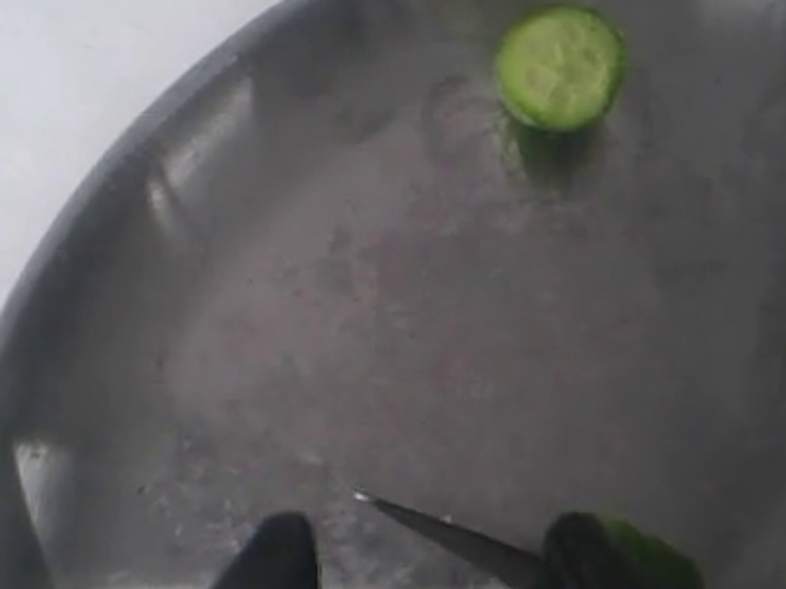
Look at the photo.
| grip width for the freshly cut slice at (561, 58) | 2.3 centimeters |
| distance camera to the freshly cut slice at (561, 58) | 19.3 centimeters |
